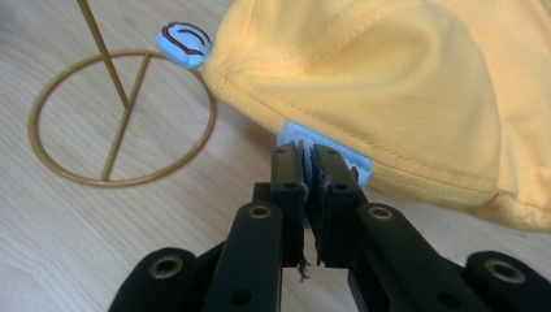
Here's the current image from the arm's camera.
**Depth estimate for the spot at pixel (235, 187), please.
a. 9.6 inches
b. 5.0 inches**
a.

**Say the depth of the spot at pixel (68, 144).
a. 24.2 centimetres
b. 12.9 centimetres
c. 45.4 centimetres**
a.

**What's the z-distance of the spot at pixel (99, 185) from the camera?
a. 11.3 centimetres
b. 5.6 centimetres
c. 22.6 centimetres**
c.

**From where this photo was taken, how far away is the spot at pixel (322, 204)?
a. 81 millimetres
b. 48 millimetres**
a.

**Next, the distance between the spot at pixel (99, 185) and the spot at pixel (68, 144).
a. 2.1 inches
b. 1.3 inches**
a.

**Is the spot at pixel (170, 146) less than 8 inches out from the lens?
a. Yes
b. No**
b.

